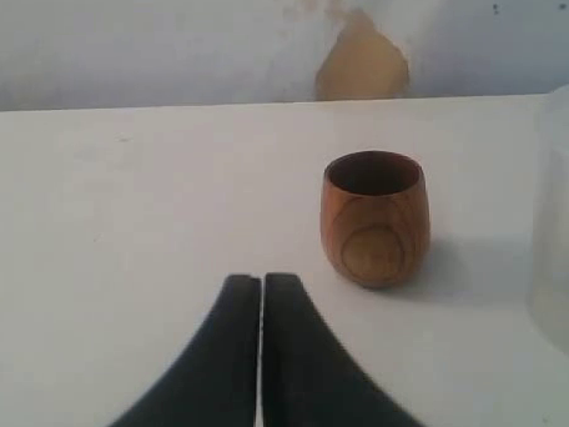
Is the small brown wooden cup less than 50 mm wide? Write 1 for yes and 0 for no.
0
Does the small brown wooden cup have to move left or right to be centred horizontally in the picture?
left
